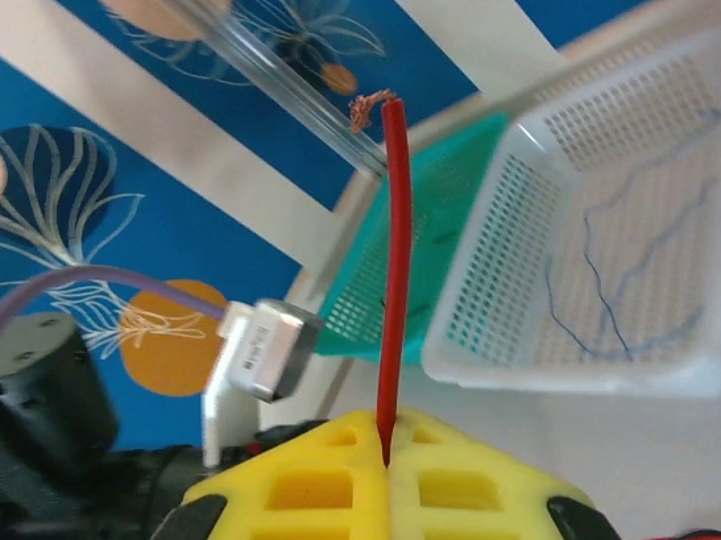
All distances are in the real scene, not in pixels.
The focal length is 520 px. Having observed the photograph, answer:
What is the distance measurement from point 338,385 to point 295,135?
0.417 meters

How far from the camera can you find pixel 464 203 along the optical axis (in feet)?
2.627

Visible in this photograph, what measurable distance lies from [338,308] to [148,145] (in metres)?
0.355

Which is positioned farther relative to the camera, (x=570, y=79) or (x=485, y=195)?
(x=570, y=79)

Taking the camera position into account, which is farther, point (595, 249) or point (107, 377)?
point (107, 377)

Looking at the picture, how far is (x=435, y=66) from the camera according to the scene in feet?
2.266

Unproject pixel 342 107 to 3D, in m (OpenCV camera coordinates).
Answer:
(-0.031, -0.271, 0.856)

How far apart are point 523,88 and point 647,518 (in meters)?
0.507

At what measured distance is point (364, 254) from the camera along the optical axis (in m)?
0.790

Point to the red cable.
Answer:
[398,268]

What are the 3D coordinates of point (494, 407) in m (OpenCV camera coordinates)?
(0.139, 0.142, 0.533)

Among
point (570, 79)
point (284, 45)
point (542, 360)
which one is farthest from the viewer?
point (284, 45)

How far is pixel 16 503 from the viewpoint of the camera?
0.220 m

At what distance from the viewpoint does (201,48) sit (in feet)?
2.591

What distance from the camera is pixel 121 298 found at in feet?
2.297

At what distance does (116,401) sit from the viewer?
68.5cm

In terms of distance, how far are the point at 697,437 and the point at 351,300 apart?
479mm

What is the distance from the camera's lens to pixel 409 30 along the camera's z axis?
65.9cm
